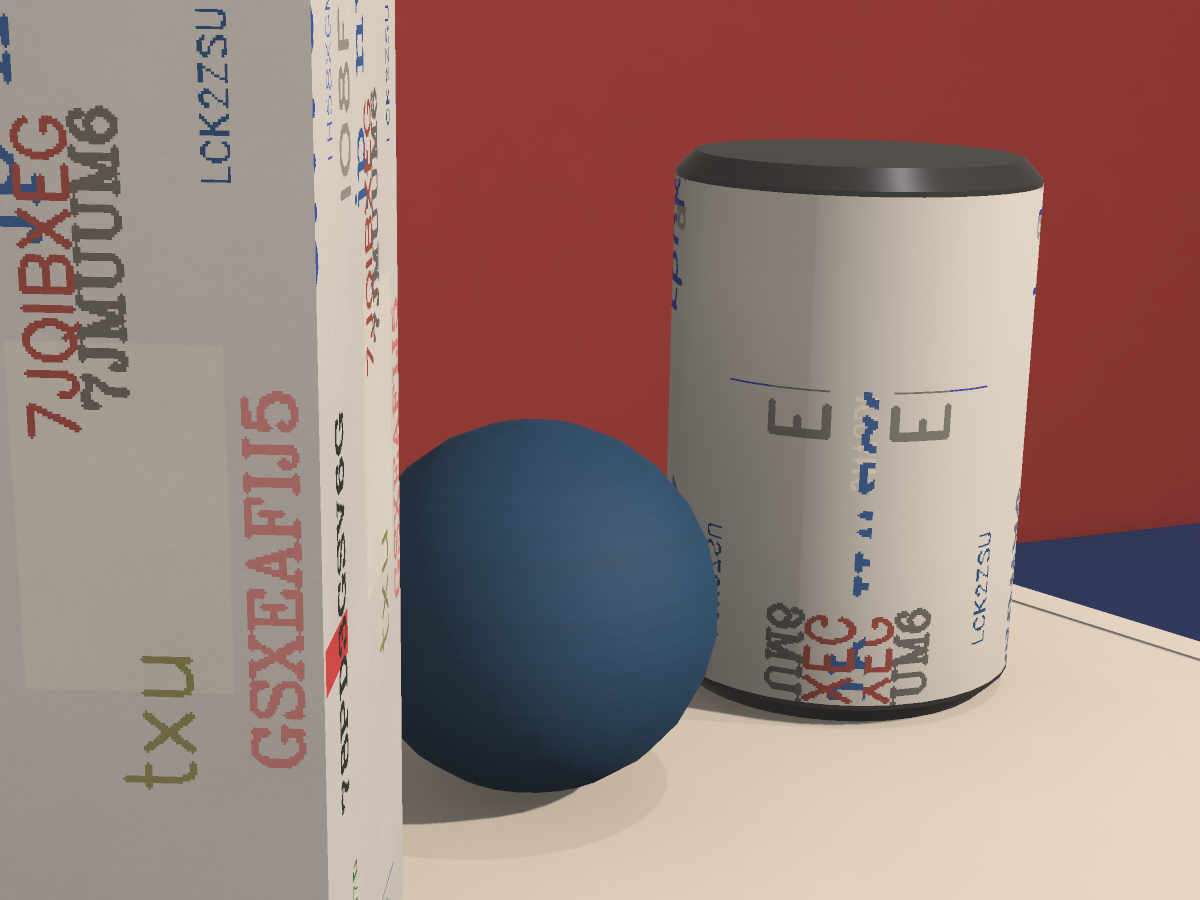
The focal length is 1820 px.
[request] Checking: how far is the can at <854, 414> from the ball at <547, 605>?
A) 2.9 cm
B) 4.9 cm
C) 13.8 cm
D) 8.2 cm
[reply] D
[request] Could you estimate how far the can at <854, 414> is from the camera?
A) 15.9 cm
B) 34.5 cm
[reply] B
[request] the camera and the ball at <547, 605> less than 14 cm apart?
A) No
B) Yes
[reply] A
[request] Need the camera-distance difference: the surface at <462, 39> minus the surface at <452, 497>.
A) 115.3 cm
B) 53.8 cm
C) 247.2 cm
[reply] C
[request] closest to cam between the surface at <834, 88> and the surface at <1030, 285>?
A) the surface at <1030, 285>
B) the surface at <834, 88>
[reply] A
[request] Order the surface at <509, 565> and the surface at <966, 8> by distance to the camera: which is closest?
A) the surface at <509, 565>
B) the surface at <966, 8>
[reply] A
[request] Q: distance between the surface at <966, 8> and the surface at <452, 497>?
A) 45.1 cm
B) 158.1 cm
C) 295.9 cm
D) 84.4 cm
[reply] C
